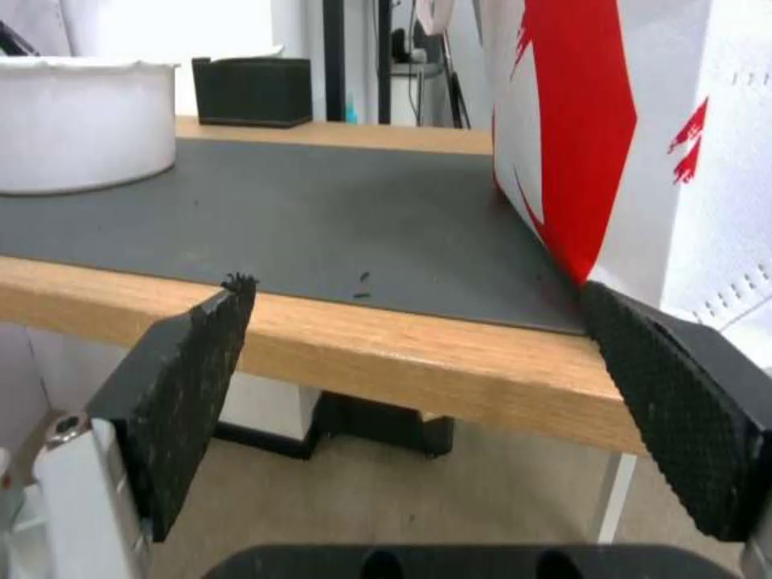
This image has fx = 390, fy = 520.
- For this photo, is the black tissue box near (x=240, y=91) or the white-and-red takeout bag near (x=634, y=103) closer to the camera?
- The white-and-red takeout bag, I think.
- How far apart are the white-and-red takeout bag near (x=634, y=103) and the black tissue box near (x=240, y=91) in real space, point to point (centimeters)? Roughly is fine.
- That's roughly 74 cm.
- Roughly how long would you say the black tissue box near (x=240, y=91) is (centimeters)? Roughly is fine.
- It's 23 cm long.
